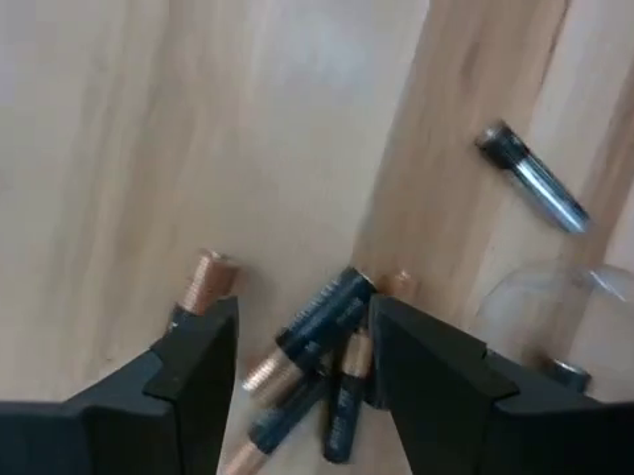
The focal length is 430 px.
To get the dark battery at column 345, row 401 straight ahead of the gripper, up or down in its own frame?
Down
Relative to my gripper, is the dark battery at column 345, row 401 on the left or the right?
Right
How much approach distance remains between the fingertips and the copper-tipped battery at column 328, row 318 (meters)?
~0.014 meters
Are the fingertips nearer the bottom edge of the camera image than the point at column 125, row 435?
No
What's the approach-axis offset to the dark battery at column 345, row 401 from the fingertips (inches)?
~0.4 inches
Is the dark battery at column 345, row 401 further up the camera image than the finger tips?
No
